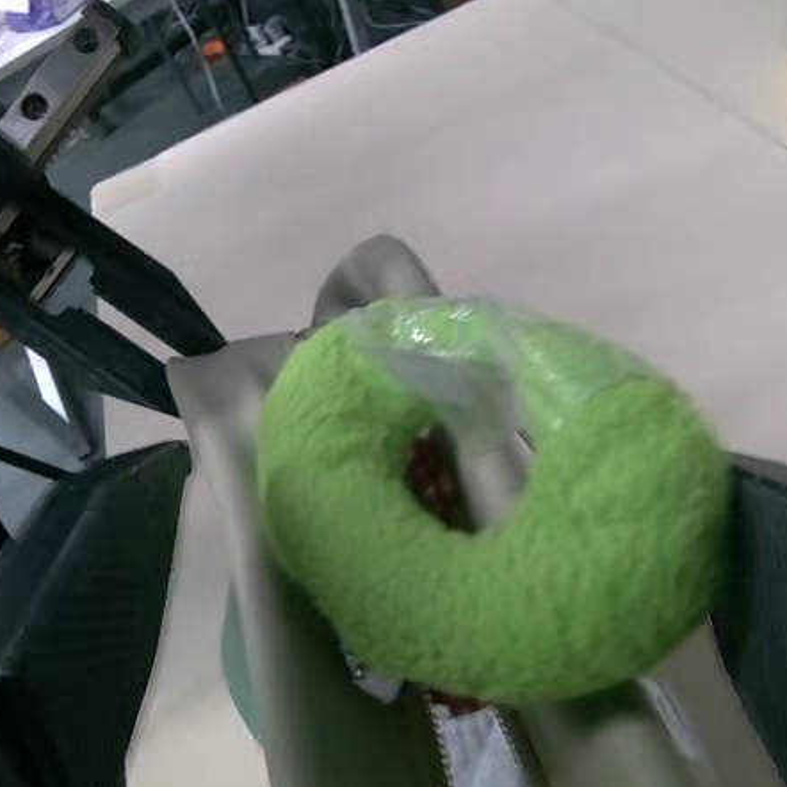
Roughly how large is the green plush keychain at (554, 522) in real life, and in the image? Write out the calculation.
Actual size ≈ 6.2 cm
Edge pixels: (259, 432), (719, 573)
Size in pixels = √((719 − 259)² + (573 − 432)²) = 481 px
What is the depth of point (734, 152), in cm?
35.8
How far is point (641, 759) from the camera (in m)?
0.085
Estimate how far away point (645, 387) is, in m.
0.084
